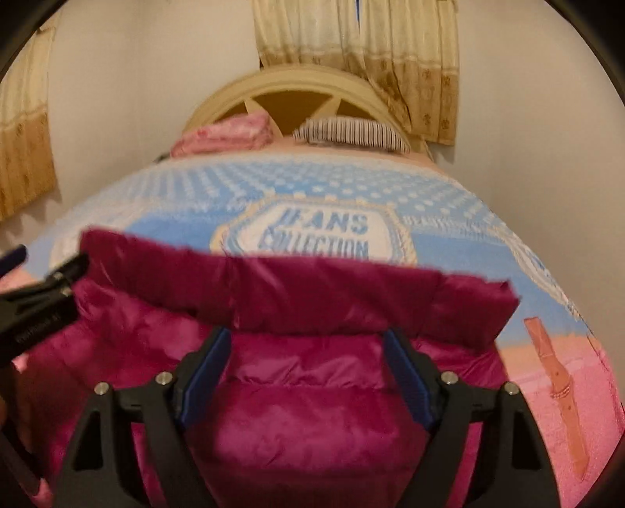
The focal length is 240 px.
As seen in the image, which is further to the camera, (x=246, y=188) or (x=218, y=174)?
(x=218, y=174)

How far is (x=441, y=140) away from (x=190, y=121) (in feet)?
6.192

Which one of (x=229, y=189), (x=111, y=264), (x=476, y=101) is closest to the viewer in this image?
(x=111, y=264)

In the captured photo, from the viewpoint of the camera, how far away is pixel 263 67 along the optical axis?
124.2 cm

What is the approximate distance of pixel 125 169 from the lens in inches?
62.14

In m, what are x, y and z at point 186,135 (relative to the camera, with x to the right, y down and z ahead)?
(-0.720, -0.794, 1.160)

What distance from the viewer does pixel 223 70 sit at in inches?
49.72

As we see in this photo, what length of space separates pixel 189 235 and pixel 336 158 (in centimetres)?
75.7

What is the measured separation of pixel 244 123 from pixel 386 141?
86.2cm

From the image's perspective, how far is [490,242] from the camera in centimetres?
42.1

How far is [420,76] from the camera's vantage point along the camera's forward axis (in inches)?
42.03

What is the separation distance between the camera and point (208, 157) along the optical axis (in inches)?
40.94

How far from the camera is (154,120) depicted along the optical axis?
150.4 cm

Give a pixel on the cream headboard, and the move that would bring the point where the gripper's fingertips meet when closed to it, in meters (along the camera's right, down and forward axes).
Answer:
(297, 86), offset (-0.058, -1.245, 1.149)

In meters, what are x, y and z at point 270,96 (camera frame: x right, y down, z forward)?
(-0.244, -1.173, 1.336)

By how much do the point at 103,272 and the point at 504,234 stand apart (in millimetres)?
782

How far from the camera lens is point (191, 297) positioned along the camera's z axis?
0.403 ft

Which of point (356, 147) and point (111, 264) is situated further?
point (356, 147)
